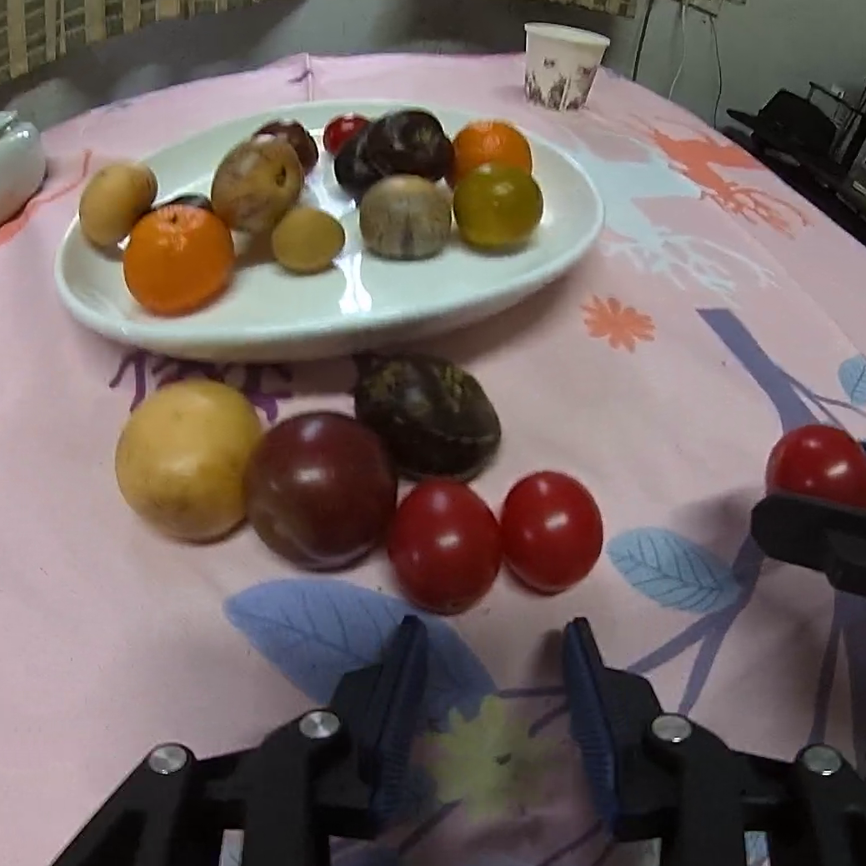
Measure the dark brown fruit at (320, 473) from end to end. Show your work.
Real size ≈ 3.9 cm
Edges: (320, 412), (320, 570)
Size in the image = 570 − 412 = 158 px
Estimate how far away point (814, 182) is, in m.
0.871
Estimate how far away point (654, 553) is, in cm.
15.1
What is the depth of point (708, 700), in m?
0.128
